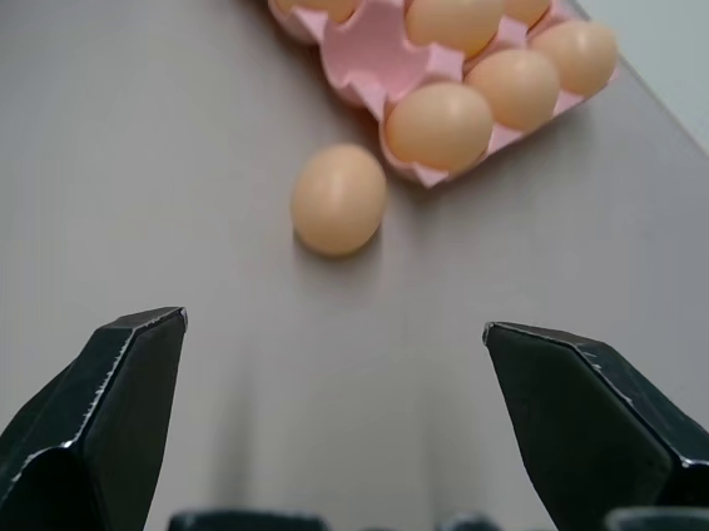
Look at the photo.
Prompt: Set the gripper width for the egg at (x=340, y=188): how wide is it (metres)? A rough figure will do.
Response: 0.04

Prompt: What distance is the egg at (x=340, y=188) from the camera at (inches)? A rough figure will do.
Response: 8

